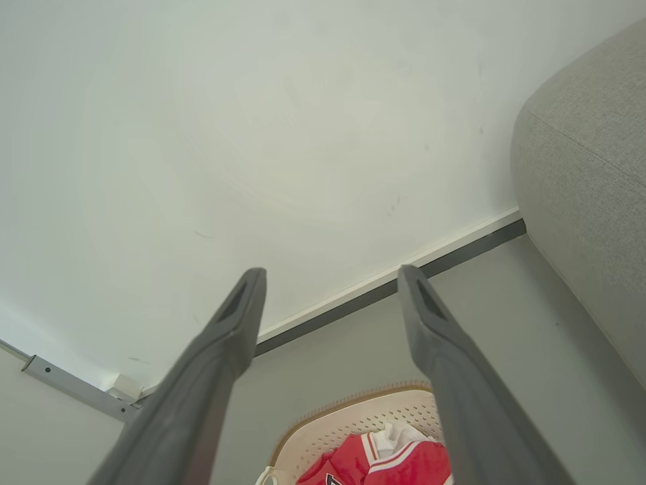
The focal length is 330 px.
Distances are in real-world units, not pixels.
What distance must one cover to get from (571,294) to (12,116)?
96.8 cm

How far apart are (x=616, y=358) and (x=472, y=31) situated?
50.5 cm

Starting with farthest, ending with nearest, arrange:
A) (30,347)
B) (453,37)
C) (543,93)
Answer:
1. (30,347)
2. (453,37)
3. (543,93)

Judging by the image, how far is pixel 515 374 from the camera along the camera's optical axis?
19.37 inches

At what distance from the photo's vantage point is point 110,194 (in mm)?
629

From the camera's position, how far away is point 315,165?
587 mm

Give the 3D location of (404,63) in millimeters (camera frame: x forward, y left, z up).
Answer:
(489, -124, 271)

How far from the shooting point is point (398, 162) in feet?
1.906

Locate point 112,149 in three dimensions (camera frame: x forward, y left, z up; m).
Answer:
(0.580, 0.360, 0.160)

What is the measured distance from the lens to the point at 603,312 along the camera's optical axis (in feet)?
1.099

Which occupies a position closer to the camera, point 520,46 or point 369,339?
point 520,46

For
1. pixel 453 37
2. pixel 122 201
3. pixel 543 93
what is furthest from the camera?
pixel 122 201

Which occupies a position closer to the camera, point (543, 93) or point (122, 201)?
point (543, 93)

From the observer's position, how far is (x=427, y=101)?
0.519 m

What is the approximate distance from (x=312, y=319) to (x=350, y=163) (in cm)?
43.3

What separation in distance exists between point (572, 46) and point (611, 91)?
0.249 metres

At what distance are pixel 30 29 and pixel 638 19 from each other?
0.889m

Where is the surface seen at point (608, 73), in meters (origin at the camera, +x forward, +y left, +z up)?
(0.307, -0.290, 0.172)

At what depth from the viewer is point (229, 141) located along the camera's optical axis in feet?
1.859

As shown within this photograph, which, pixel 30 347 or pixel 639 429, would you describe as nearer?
pixel 639 429

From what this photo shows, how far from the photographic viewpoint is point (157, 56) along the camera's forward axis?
495mm

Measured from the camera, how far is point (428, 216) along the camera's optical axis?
64.9cm

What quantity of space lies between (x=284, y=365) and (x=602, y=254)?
72.0 centimetres
